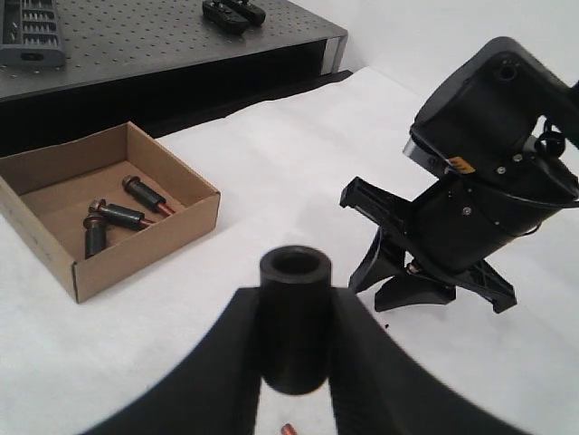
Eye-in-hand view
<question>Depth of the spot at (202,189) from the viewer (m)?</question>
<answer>Estimated at 0.449 meters.</answer>
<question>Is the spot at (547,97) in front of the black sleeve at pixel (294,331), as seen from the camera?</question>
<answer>no</answer>
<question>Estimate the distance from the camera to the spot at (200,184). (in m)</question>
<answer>Looks like 0.448 meters.</answer>
